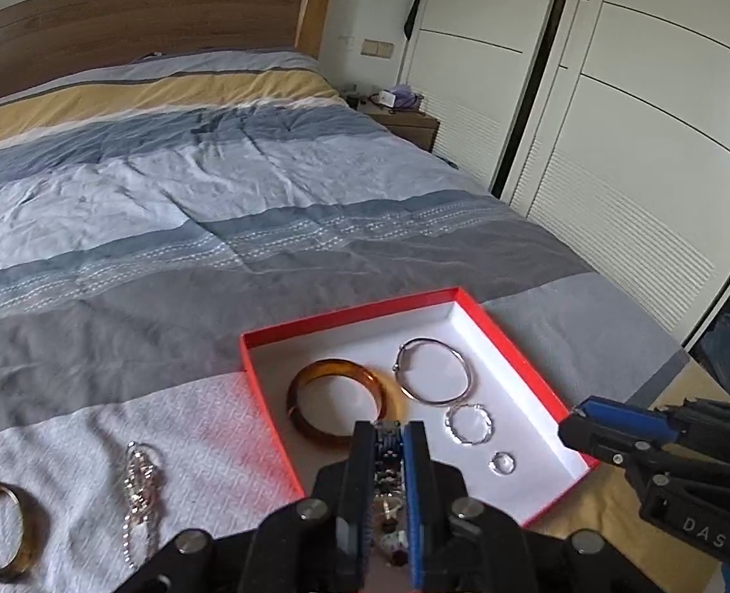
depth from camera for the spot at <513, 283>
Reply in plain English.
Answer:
Judging by eye, the spot at <513, 283> is 18.0 inches from the camera.
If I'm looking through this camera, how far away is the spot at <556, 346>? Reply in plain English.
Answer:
In this image, the depth of the spot at <556, 346> is roughly 14.7 inches.
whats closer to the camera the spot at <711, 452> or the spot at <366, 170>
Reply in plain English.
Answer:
Of the spot at <711, 452> and the spot at <366, 170>, the camera is closer to the spot at <711, 452>.
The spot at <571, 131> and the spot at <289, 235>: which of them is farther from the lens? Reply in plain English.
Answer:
Of the two, the spot at <571, 131> and the spot at <289, 235>, the farther is the spot at <571, 131>.
